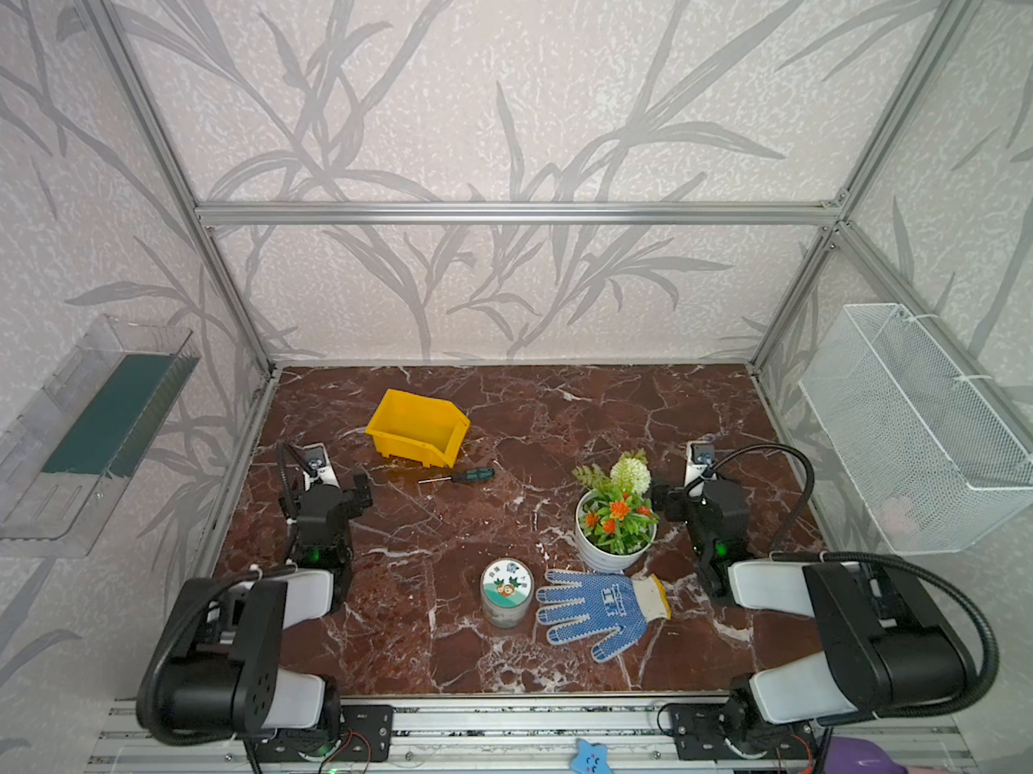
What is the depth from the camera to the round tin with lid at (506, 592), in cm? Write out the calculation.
Edge pixels: (506, 556), (506, 627)
True size ≈ 11.0 cm
Size in pixels = 627 − 556 = 71 px
Focal length ≈ 520 px
Depth = focal length × true size / size in pixels = 520 × 11.0 / 71 = 80.6 cm
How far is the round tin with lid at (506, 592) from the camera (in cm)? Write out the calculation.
Edge pixels: (479, 592), (534, 592)
True size ≈ 8.4 cm
Size in pixels = 534 − 479 = 55 px
Depth = focal length × true size / size in pixels = 520 × 8.4 / 55 = 79.4 cm
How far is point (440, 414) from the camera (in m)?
1.077
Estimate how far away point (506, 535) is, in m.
0.961
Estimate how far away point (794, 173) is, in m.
0.933
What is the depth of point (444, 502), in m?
1.004
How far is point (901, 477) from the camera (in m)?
0.813
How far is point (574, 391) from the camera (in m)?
1.183
